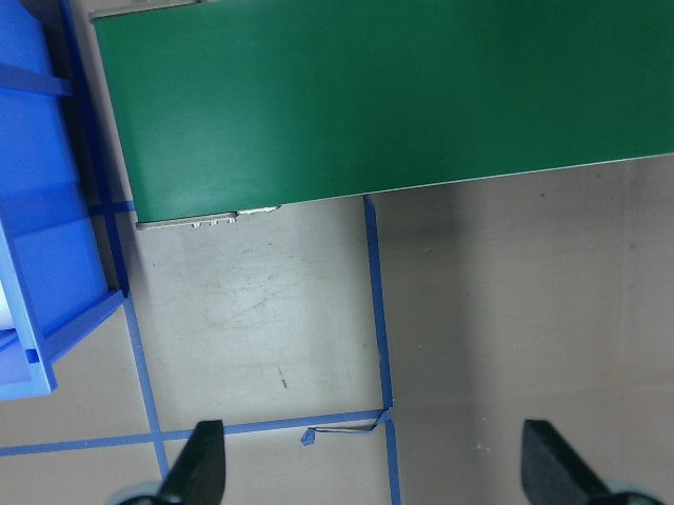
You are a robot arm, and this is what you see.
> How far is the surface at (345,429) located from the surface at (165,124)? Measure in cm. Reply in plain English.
About 33.9 cm.
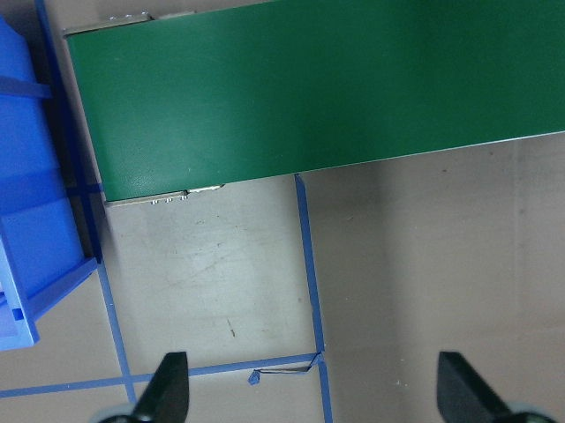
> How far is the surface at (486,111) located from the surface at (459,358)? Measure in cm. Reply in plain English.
About 29.9 cm.
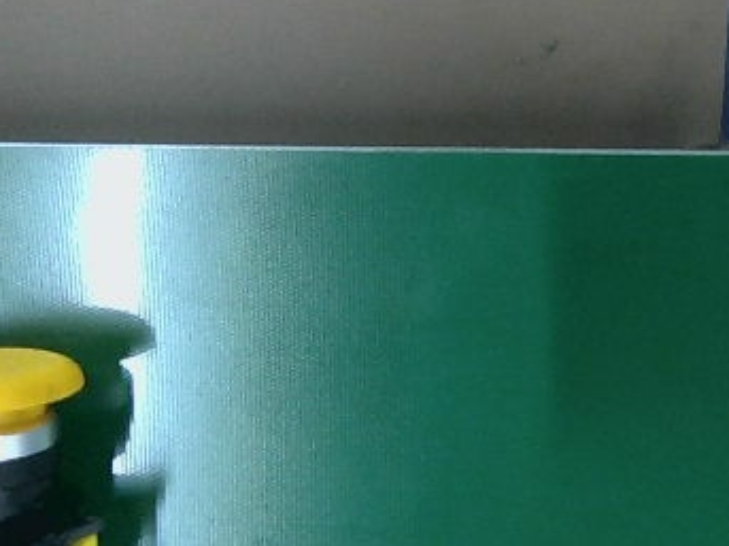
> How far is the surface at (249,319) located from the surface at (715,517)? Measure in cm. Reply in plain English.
About 11.6 cm.
